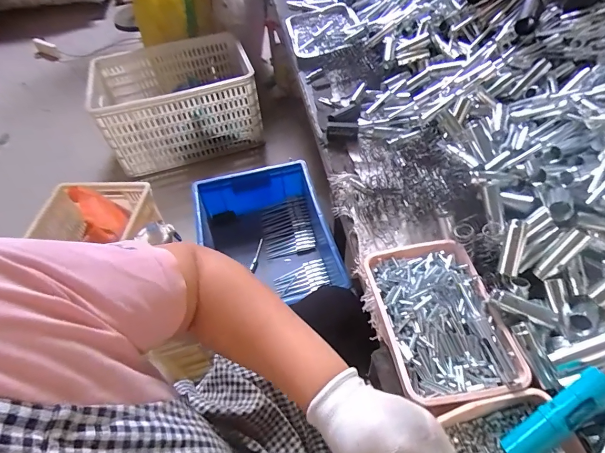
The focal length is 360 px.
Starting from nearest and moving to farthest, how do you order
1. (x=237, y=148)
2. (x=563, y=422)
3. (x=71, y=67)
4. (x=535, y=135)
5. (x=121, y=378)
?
(x=121, y=378), (x=563, y=422), (x=535, y=135), (x=237, y=148), (x=71, y=67)

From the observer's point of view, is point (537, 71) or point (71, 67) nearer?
point (537, 71)

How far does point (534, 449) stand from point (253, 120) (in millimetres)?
1426

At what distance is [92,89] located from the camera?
144.2 centimetres

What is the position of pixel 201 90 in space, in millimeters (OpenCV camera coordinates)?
(-380, -513, 1358)

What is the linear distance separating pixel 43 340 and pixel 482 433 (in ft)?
1.359

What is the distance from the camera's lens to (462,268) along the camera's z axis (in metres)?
0.478

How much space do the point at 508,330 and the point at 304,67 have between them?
30.64 inches

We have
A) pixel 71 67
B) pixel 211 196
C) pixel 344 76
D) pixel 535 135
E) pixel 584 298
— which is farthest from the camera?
pixel 71 67

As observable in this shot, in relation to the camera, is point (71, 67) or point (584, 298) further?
point (71, 67)

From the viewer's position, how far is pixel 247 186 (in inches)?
38.21

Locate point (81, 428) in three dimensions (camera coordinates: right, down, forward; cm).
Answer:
(-12.7, 11.6, 20.7)

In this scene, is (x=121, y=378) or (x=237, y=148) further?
(x=237, y=148)

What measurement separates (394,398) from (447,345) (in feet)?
0.489

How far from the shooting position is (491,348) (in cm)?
40.9

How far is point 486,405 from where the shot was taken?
38.1 cm

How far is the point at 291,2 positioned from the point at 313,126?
64.4 cm

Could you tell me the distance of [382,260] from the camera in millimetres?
499

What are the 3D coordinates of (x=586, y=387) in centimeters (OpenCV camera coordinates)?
(27.3, 15.4, 34.6)

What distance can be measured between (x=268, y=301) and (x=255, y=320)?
0.076 feet

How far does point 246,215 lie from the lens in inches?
40.25

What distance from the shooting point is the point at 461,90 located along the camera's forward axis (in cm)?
65.1

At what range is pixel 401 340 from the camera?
43.2 centimetres
